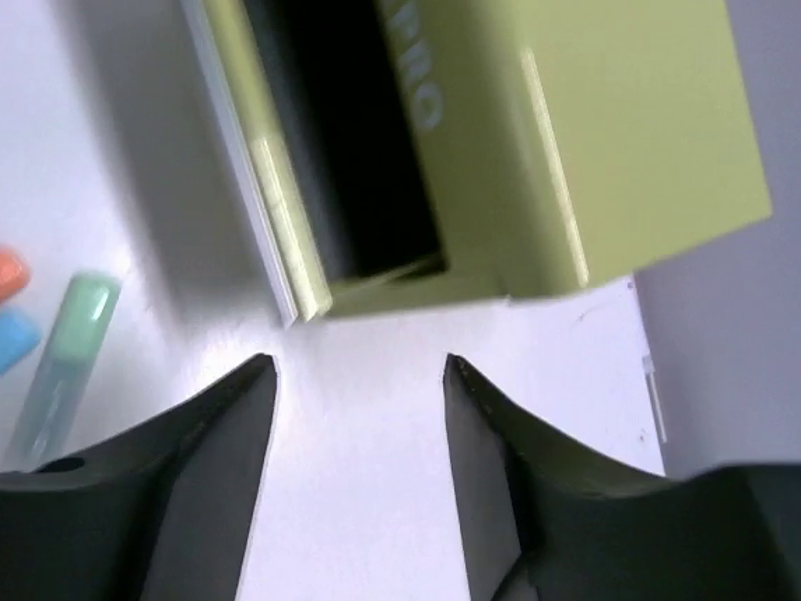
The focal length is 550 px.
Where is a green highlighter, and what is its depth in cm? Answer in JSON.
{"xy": [91, 298], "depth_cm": 29.9}
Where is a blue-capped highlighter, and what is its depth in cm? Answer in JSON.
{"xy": [4, 337], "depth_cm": 26.6}
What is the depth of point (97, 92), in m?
0.307
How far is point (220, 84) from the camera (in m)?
0.209
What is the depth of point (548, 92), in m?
0.189
